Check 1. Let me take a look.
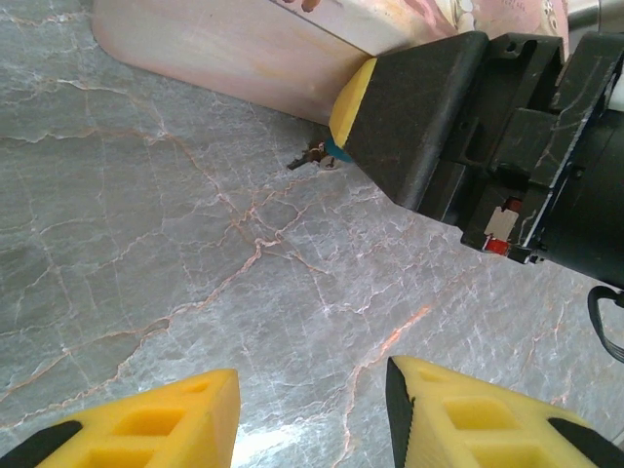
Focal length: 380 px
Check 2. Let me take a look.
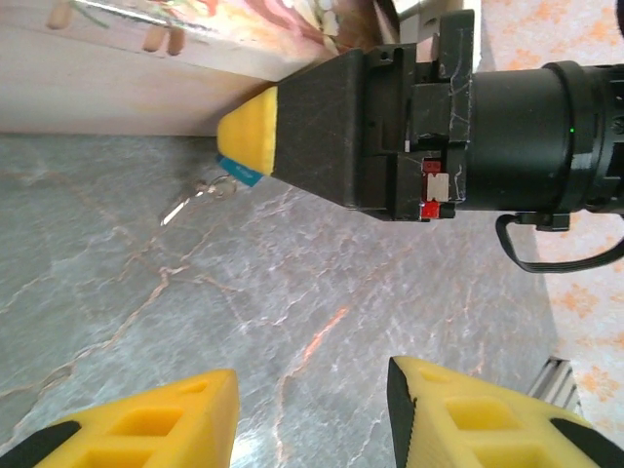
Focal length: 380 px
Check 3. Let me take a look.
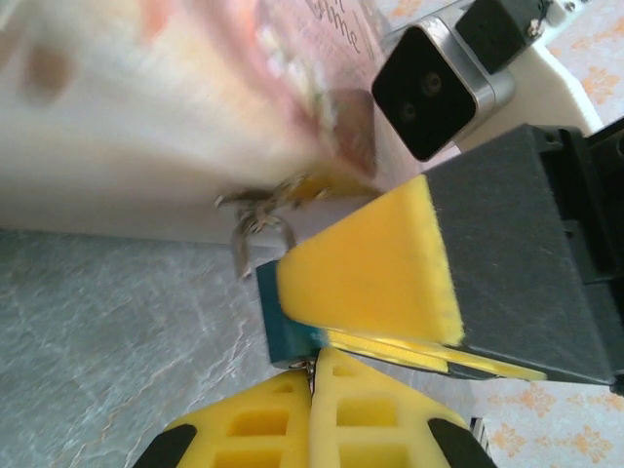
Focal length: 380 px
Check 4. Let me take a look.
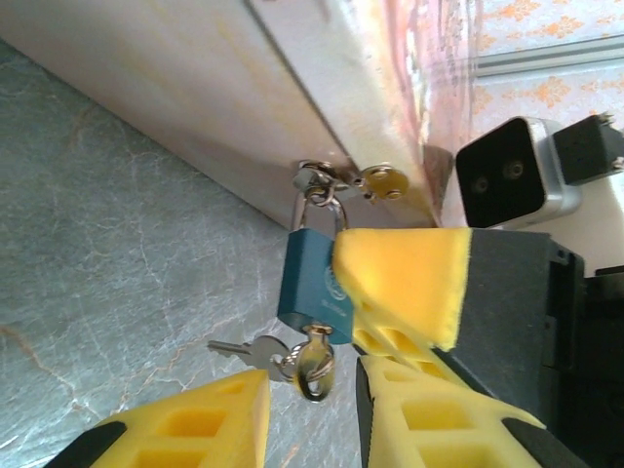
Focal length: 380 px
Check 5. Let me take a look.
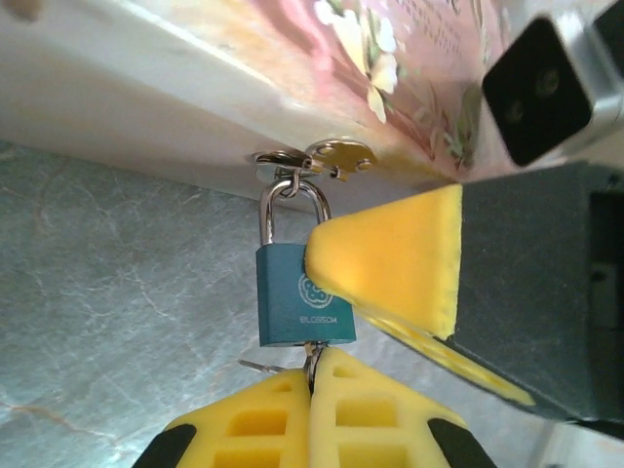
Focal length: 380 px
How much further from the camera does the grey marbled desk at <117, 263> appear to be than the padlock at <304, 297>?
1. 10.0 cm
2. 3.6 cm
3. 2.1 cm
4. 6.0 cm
2.
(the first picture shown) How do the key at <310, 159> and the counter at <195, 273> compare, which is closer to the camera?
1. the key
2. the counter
2.
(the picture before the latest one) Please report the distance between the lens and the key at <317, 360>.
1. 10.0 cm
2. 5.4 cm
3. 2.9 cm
1.
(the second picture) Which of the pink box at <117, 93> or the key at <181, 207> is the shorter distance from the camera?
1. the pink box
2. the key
1.
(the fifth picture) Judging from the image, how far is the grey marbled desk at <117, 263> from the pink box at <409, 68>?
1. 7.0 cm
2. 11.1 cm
2.
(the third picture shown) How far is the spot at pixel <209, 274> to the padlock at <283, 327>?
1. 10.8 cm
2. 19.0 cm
1.
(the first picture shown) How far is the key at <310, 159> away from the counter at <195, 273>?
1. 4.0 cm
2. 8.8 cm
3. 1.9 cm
2.
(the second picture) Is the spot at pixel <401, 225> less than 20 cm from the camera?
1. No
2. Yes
1.
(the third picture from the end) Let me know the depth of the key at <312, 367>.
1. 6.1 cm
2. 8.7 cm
2.
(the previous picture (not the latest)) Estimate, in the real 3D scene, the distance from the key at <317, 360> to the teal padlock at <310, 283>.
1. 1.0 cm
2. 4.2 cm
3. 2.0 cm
3.
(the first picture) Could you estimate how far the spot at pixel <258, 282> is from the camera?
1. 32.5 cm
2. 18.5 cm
2.
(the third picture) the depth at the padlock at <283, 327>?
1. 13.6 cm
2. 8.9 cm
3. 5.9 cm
2.
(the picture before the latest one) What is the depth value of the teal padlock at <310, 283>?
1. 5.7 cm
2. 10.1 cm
2.
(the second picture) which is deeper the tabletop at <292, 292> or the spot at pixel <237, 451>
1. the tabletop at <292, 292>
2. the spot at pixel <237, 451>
1.
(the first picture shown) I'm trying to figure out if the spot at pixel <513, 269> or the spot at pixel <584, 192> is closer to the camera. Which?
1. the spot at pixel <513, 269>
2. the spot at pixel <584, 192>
2.
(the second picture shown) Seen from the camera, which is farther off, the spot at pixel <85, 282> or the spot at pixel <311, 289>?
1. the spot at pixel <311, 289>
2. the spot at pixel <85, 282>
1.
